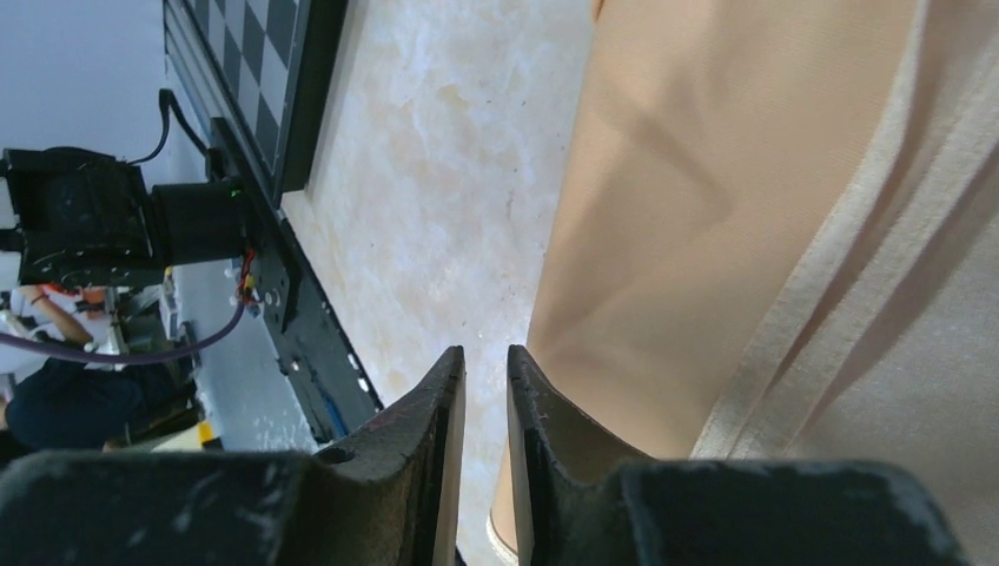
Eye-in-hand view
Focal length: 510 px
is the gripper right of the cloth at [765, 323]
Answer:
no
